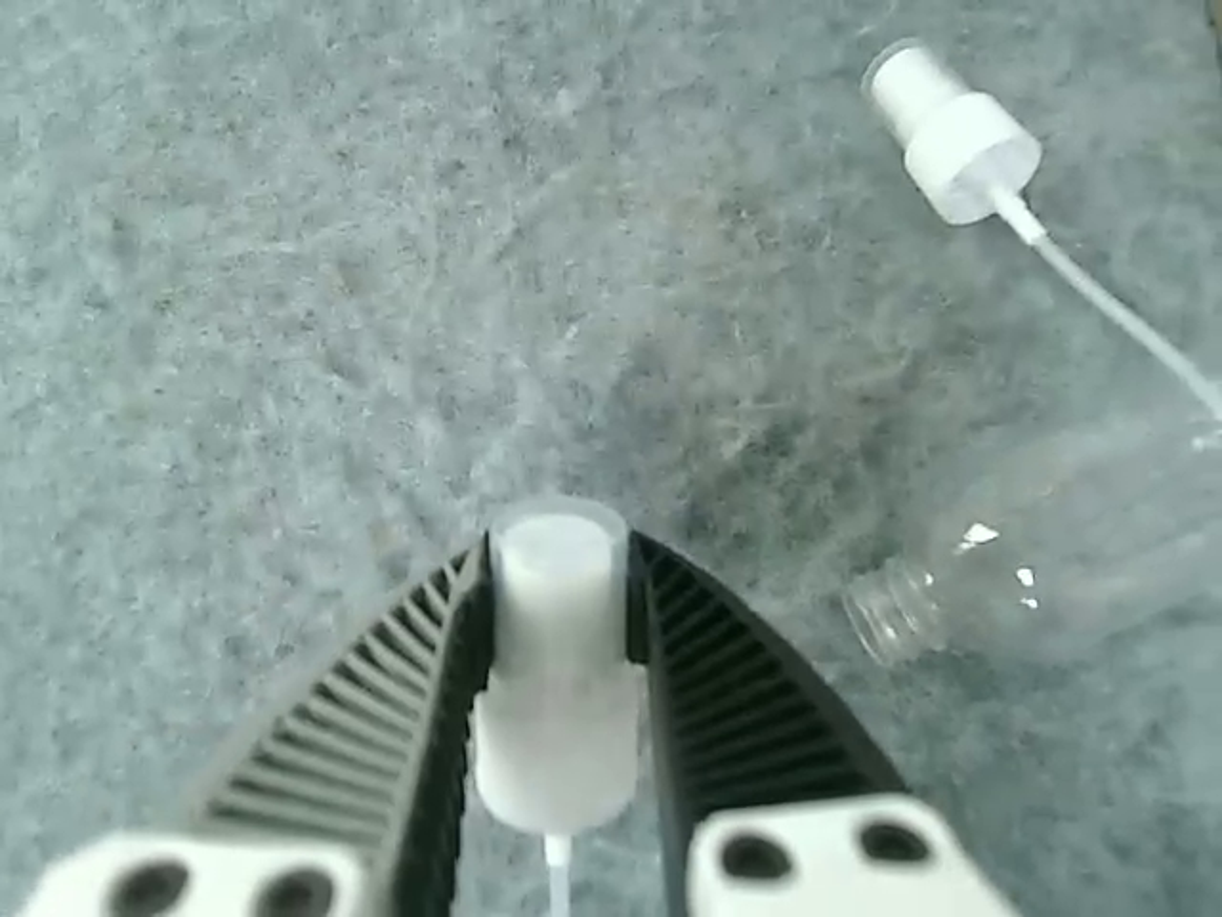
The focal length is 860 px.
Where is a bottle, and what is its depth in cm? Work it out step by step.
Position in the image: (1089, 533)
Edge pixels: (1003, 458), (1096, 642)
Size in the image = sqrt((1096 - 1003)**2 + (642 - 458)**2) = 206 px
Actual size ~ 4.0 cm
Distance = focal length * actual size / size in the image = 860 * 4.0 / 206 = 16.7 cm
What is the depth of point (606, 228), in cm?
19.6
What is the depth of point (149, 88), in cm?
21.6
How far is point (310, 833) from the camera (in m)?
0.079
